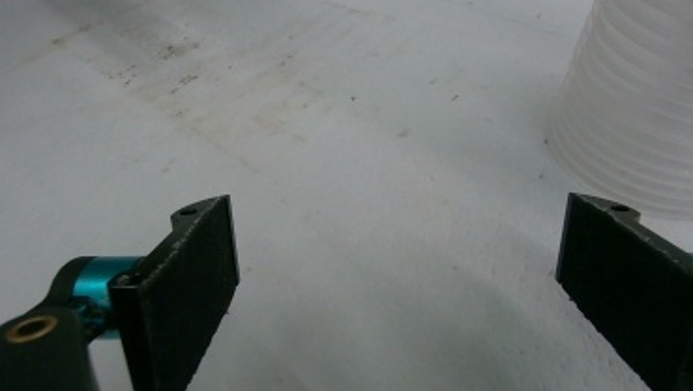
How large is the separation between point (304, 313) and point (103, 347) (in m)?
0.051

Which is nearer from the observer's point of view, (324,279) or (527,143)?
(324,279)

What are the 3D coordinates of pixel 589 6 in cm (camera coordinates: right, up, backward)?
(13.1, 10.2, -21.6)

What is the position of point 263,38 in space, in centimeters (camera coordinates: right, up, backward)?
(-4.5, 8.5, -22.0)

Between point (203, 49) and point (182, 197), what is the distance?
103 mm

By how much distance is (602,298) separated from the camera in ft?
0.268

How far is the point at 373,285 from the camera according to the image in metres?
0.123

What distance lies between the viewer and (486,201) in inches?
5.51

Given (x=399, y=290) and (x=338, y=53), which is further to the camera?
(x=338, y=53)

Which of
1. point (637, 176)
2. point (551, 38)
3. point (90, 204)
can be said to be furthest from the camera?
point (551, 38)

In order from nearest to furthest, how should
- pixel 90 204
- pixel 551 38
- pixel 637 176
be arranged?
pixel 637 176
pixel 90 204
pixel 551 38

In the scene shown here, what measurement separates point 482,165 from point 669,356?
0.304 feet

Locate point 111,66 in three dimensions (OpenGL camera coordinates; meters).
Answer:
(-0.122, 0.067, -0.213)

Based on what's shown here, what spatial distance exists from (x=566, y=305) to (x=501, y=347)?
24 mm

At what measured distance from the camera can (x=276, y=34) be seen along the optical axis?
8.71 inches

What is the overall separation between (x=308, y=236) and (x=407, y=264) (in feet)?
0.112

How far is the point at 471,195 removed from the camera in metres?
0.142

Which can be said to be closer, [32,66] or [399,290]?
[399,290]

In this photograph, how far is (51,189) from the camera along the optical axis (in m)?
0.159

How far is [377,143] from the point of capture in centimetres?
16.2

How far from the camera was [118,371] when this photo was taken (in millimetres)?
99

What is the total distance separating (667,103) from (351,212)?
0.321 feet

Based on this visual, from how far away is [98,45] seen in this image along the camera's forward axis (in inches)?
8.95
